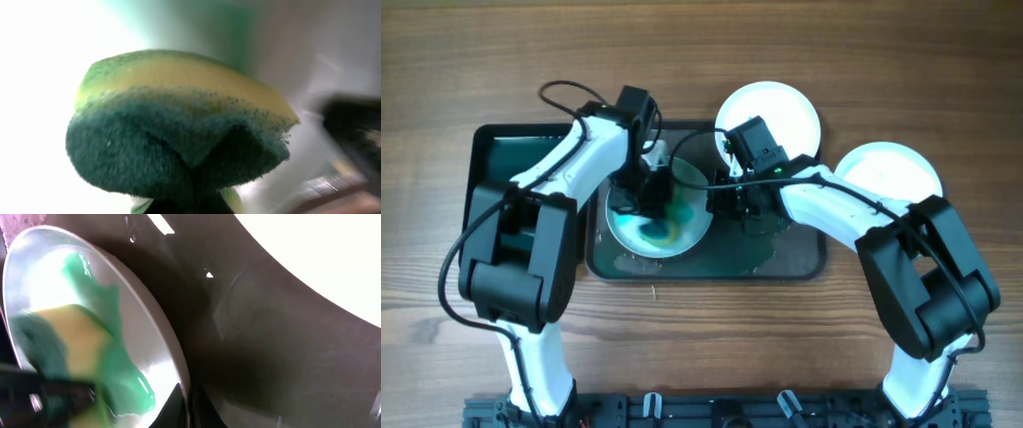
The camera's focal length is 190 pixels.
distance from camera to the spot at pixel [74, 71] in millimeters? about 76 millimetres
Estimate depth: the spot at pixel [151, 154]. (in millimeters) about 72 millimetres
What's the depth to the sponge at [178, 131] in millimeters? about 68 millimetres
So how far away from us is the spot at pixel [36, 48] in this picture in millimeters? about 71 millimetres
Which lies at a shorter distance from the camera: the spot at pixel [342, 108] or the spot at pixel [174, 33]? the spot at pixel [174, 33]
Camera-to-spot at pixel [190, 102] range in millimeters? about 66 millimetres
